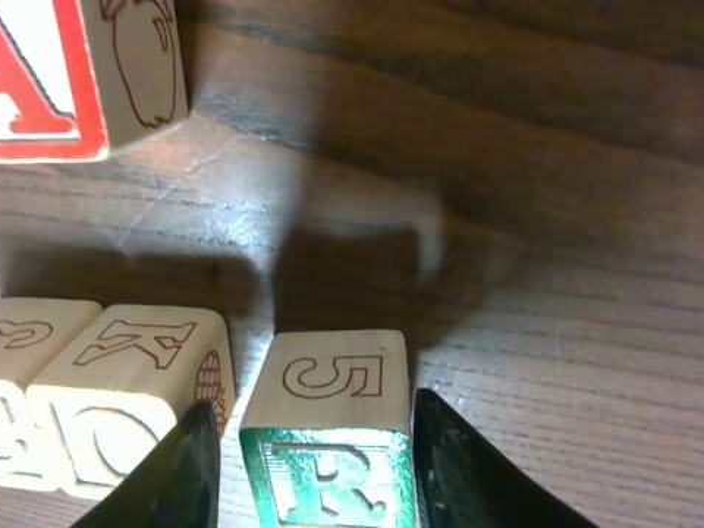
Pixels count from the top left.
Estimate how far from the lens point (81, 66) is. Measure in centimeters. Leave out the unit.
5.8
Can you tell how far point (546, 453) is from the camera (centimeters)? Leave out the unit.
11.8
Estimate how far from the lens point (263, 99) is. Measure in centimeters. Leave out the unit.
8.7
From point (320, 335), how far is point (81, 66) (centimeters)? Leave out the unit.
6.9
